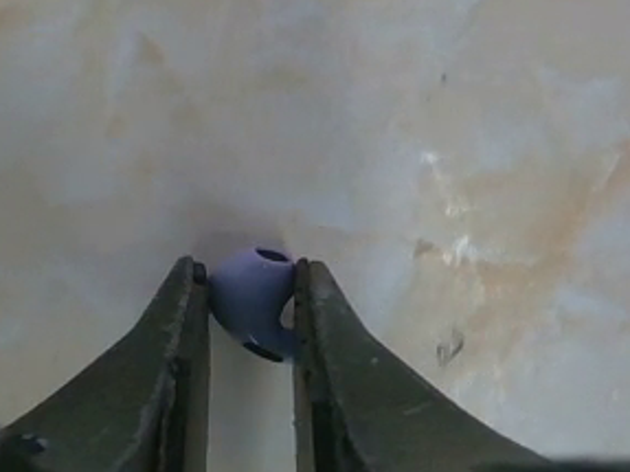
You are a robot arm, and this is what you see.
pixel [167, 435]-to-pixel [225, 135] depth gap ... 69 mm.
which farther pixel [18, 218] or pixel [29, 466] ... Pixel [18, 218].
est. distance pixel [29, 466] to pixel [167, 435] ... 43 mm.
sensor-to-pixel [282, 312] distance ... 141 mm.
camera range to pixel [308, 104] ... 154 mm.
